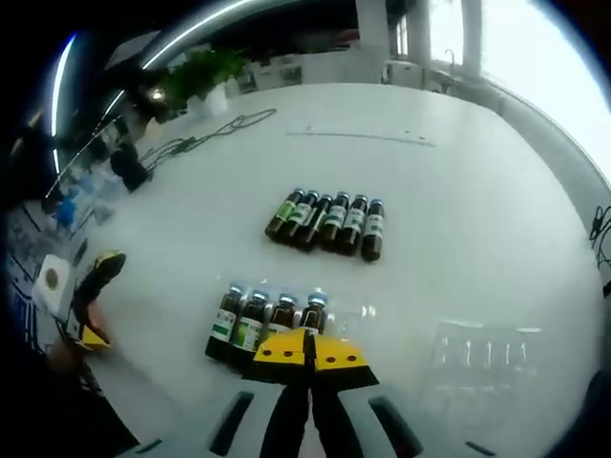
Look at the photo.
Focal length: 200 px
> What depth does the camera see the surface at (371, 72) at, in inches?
32 in
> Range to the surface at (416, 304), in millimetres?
150 mm
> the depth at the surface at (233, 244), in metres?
0.22 m
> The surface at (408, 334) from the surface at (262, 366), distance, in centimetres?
12 cm
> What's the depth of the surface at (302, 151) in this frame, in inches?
13 in
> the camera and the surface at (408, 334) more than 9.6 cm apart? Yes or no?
yes
